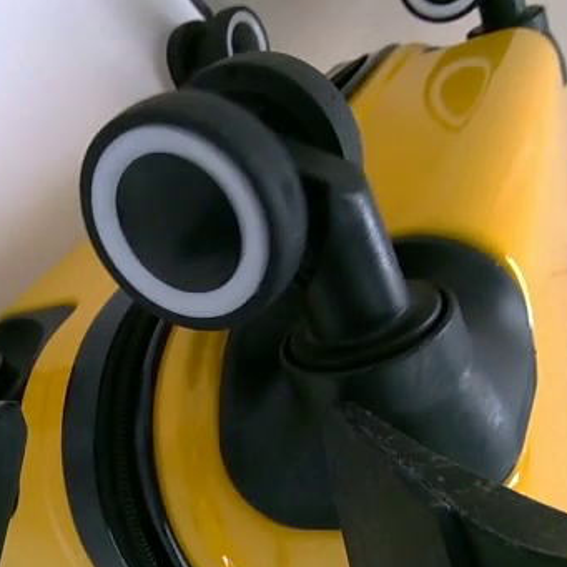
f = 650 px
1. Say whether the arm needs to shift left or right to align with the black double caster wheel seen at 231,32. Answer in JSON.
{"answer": "right"}
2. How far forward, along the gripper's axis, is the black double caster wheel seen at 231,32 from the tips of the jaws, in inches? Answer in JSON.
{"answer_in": 13}
